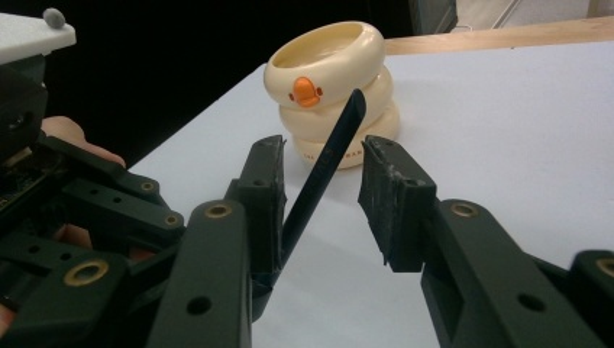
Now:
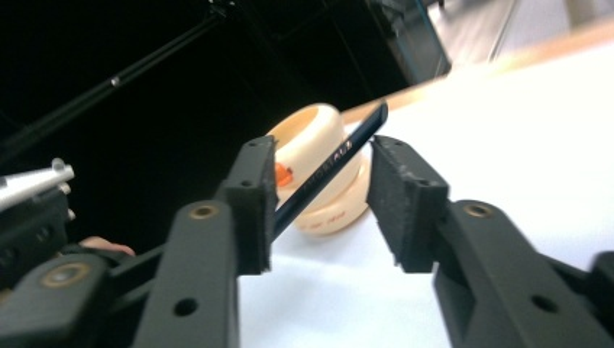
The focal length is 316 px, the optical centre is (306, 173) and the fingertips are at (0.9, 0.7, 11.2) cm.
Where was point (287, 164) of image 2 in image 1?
[316, 84]
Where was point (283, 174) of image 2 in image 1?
[309, 94]
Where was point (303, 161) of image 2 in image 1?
[335, 84]
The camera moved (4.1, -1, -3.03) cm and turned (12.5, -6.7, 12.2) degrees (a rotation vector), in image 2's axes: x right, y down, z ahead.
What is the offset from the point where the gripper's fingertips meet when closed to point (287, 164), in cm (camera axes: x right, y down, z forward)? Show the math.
Same point in image 1: (316, 84)
Lens distortion: small
Corrected for the turn = (316, 84) rotated by (-12.5, 6.7, -12.2) degrees = (341, 150)
Disparity in x = 341 − 287 = 54 px
Pixels from centre = 341 − 306 = 35 px
Depth = (focal length × move right − pixels from centre × move ahead) / disparity = (316 × 4.1 − 35 × (-3.03)) / 54 = (1295.6 − (-106.05)) / 54 = 1401.65 / 54 = 26.0 cm
Right of the camera = (x − centre x) × depth / focal length = (287 − 306) × 26.0 / 316 = -1.6 cm
Down from the camera = (y − centre y) × depth / focal length = (164 − 173) × 26.0 / 316 = -0.7 cm
Offset = (right, down, depth) − fingertips = (-1.6, -0.7, 26.0) − (0.9, 0.7, 11.2) = (-2.5, -1.4, 14.8) cm
If I closed now, would that point be between the fingertips? no
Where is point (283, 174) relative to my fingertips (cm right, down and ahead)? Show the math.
Same point in image 1: (309, 94)
Lens distortion: small
Corrected for the turn = (309, 94) rotated by (-12.5, 6.7, -12.2) degrees = (336, 161)
Disparity in x = 336 − 283 = 53 px
Pixels from centre = 336 − 306 = 30 px
Depth = (focal length × move right − pixels from centre × move ahead) / disparity = (316 × 4.1 − 30 × (-3.03)) / 53 = (1295.6 − (-90.9)) / 53 = 1386.5 / 53 = 26.2 cm
Right of the camera = (x − centre x) × depth / focal length = (283 − 306) × 26.2 / 316 = -1.9 cm
Down from the camera = (y − centre y) × depth / focal length = (174 − 173) × 26.2 / 316 = 0.1 cm
Offset = (right, down, depth) − fingertips = (-1.9, 0.1, 26.2) − (0.9, 0.7, 11.2) = (-2.8, -0.6, 15.0) cm
If I closed now, would that point be between the fingertips? no
